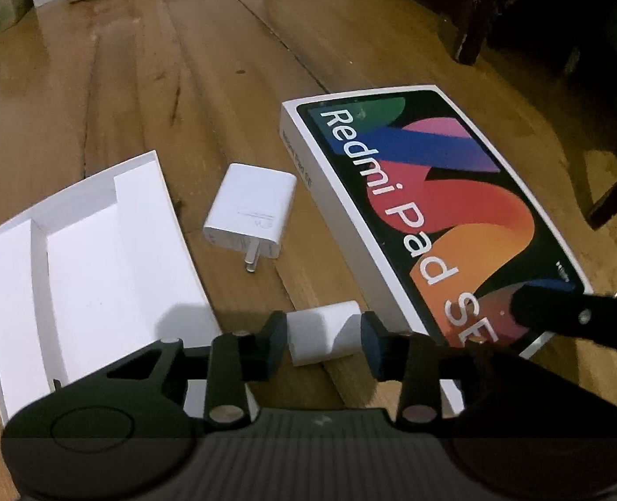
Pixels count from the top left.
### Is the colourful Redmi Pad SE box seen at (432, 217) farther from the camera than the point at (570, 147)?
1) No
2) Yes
1) No

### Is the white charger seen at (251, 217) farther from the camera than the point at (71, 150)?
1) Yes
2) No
2) No

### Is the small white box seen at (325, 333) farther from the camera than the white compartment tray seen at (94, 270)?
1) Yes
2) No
2) No

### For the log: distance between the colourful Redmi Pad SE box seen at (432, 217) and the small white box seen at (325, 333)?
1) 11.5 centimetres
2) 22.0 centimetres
1) 11.5 centimetres

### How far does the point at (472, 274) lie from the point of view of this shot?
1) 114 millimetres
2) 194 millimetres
2) 194 millimetres

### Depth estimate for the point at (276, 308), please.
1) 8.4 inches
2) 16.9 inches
1) 8.4 inches

